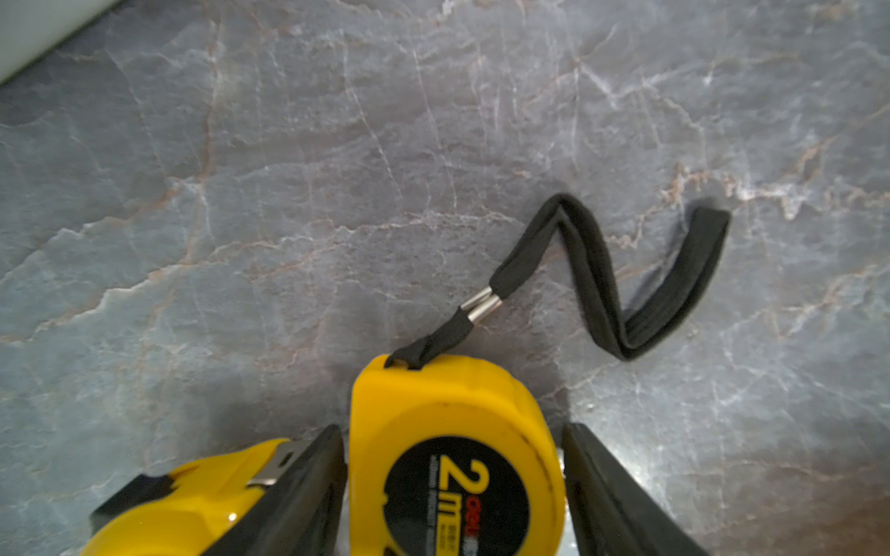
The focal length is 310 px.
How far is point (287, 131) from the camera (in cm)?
9.0
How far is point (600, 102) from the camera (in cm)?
8.6
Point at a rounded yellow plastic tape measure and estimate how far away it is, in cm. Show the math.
Pixel: (455, 476)
Opposite edges: (349, 455), (557, 455)
Size in pixels = 557 - 349 = 208 px
True size: about 5.0 cm
Depth = focal length * true size / size in pixels = 310 * 5.0 / 208 = 7.5 cm
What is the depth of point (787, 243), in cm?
8.8
